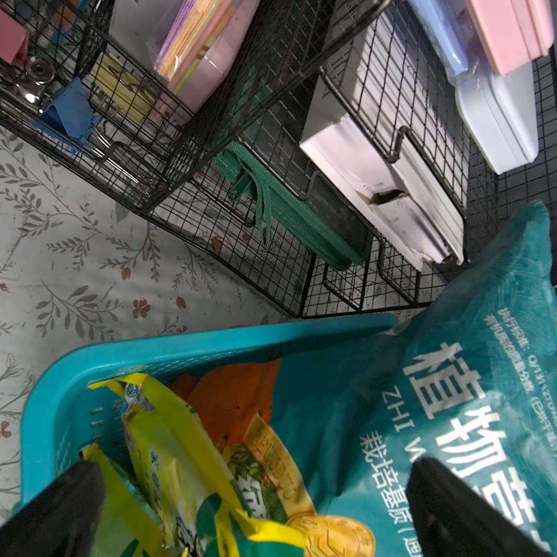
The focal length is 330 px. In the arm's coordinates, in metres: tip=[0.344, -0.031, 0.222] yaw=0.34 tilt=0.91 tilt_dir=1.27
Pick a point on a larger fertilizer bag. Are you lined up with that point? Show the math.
Larger fertilizer bag: at (453, 388)
Spot straight below the gripper: (89, 408)
Error right in the image ≈ 0.117 m
Error up in the image ≈ 0.019 m
Image right, in the arm's axes = (cos(yaw), sin(yaw)) = (cos(0.34), sin(0.34)) = (0.943, 0.333)
Image up, in the arm's axes = (-sin(yaw), cos(yaw)) = (-0.333, 0.943)
Move = error right × image right + error up × image up = 0.117 × (0.943, 0.333) + 0.019 × (-0.333, 0.943) = (0.104, 0.057) m
Goal = tip + move = (0.344, -0.031) + (0.104, 0.057) = (0.448, 0.026) m
Distance to move = √(0.104² + 0.057²) = 0.119 m
Lined up (within 0.02 m)? 0.119 ≥ 0.02, so no
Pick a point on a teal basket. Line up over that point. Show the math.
Teal basket: at (172, 356)
Spot straight below the gripper: (89, 408)
Error right in the image ≈ 0.020 m
Error up in the image ≈ 0.034 m
Image right, in the arm's axes = (cos(yaw), sin(yaw)) = (cos(0.34), sin(0.34)) = (0.943, 0.333)
Image up, in the arm's axes = (-sin(yaw), cos(yaw)) = (-0.333, 0.943)
Move = error right × image right + error up × image up = 0.020 × (0.943, 0.333) + 0.034 × (-0.333, 0.943) = (0.008, 0.039) m
Goal = tip + move = (0.344, -0.031) + (0.008, 0.039) = (0.352, 0.008) m
Distance to move = √(0.008² + 0.039²) = 0.040 m
Already lined up (within 0.02 m)? 0.040 ≥ 0.02, so no
